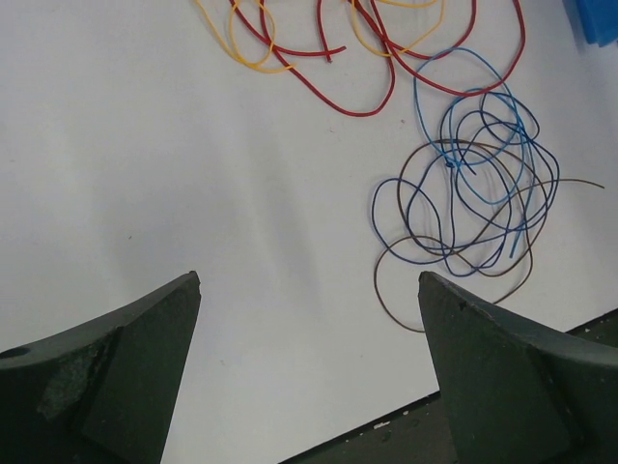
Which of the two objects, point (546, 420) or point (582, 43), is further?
point (582, 43)

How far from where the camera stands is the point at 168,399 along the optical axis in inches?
4.61

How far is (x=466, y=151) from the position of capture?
1.160 feet

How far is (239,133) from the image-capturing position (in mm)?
316

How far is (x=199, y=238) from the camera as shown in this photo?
1.002ft

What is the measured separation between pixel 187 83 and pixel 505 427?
315 mm

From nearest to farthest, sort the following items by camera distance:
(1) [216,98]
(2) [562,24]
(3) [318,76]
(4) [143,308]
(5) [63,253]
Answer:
(4) [143,308], (5) [63,253], (1) [216,98], (3) [318,76], (2) [562,24]

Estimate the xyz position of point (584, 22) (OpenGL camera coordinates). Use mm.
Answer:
(285, 222, -392)

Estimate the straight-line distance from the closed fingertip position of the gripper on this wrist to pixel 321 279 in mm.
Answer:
178

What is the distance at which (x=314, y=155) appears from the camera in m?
0.329

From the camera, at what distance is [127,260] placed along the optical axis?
0.962ft

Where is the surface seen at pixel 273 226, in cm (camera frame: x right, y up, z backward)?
(-3.3, 0.7, -31.9)

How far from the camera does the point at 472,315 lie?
0.100 m

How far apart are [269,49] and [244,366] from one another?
267mm

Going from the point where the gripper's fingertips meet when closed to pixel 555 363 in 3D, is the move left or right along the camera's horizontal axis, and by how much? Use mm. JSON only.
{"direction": "right", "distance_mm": 45}

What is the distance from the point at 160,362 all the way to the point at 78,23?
0.304m

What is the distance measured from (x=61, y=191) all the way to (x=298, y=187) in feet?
0.604

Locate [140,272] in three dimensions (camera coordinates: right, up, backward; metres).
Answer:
(-0.135, -0.029, -0.295)

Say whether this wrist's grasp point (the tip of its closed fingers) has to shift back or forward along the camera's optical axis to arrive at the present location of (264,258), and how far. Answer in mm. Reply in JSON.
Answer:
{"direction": "forward", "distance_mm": 167}

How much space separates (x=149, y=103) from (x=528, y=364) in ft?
1.031

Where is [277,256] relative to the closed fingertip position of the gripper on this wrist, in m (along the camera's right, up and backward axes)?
(-0.027, -0.001, -0.170)

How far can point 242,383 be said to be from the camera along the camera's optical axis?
309mm

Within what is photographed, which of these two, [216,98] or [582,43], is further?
[582,43]

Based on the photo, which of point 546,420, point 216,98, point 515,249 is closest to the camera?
point 546,420

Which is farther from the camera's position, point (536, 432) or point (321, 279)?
point (321, 279)

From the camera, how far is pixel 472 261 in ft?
1.178
